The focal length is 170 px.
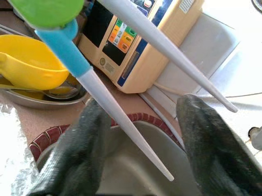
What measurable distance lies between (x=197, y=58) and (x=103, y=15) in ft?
0.892

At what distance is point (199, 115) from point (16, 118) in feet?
0.520

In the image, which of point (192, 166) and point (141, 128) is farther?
point (141, 128)

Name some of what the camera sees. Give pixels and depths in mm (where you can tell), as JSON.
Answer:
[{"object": "blue sleeve", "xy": [61, 42], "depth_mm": 55}, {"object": "blue-sleeved stick", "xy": [121, 118]}]

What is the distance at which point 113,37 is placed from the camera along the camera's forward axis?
39.1 centimetres

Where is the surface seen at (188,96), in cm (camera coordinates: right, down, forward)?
(3.4, 0.1, 9.5)

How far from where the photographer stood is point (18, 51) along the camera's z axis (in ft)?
0.866

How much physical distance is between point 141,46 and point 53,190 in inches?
13.00

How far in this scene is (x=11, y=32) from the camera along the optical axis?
1.239 feet

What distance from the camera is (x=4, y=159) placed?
0.404 feet

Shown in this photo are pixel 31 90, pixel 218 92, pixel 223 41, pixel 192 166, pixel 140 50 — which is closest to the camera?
pixel 192 166

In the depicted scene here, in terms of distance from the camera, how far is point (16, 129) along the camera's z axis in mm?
144

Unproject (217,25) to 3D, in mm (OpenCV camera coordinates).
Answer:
(226, -181, 419)

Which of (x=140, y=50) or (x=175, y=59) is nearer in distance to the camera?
(x=175, y=59)

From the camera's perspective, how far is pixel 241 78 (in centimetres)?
38.7

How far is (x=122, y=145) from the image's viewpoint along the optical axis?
1.328ft

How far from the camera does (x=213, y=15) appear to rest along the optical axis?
0.423 m

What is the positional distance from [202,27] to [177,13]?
157 mm
